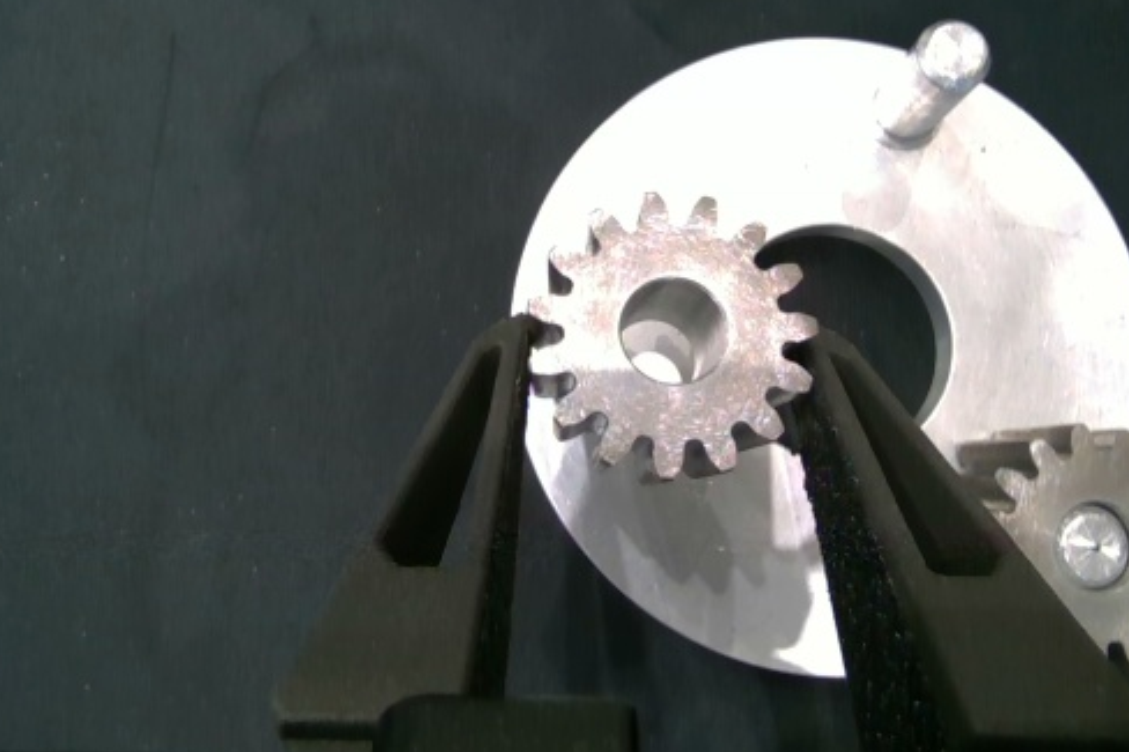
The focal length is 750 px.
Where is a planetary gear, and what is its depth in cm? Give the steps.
Position in the image: (628, 318)
Opposite edges: (551, 336), (810, 336)
Size in pixels = 810 − 551 = 259 px
Actual size ≈ 3.7 cm
Depth = focal length × actual size / size in pixels = 750 × 3.7 / 259 = 10.7 cm
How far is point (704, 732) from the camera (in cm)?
15.6
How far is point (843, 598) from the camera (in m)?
0.094
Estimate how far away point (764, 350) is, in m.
0.107
